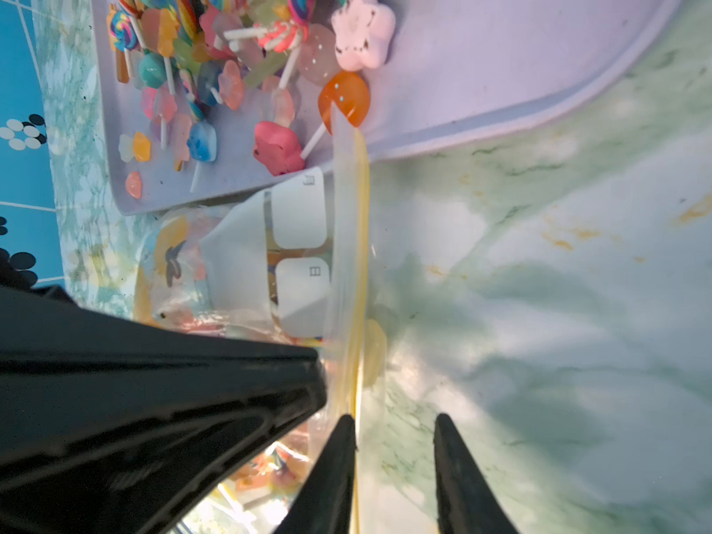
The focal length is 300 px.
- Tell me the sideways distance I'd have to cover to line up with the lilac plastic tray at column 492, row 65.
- About 3.2 cm right.
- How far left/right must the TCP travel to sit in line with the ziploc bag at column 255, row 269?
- Roughly 4.9 cm left for the ziploc bag.
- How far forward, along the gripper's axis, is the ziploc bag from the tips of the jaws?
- Approximately 3.4 cm.
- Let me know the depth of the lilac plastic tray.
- 9.2 cm.
